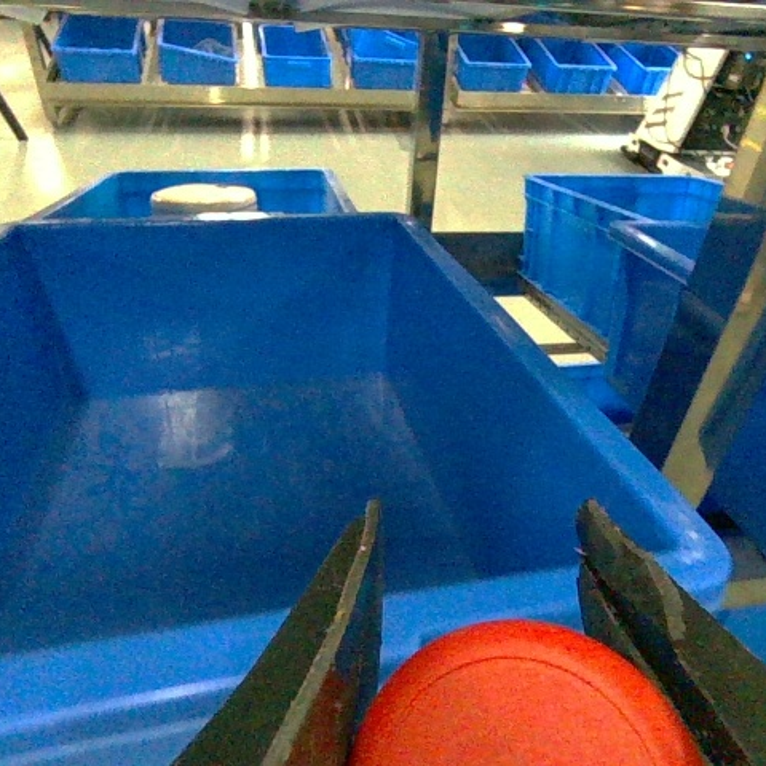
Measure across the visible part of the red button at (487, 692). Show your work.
Physical span ≈ 3.1 cm
Edge pixels: (379, 692), (663, 692)
Span in pixels = 663 − 379 = 284 px
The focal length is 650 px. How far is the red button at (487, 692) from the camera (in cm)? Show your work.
Distance from the camera = focal length × physical span / span in pixels = 650 × 3.1 / 284 = 7.1 cm
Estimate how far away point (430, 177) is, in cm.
96.9
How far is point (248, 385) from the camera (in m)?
0.646
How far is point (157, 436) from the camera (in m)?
0.572
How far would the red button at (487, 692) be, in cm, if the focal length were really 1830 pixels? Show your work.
Distance from the camera = focal length × physical span / span in pixels = 1830 × 3.1 / 284 = 20.0 cm
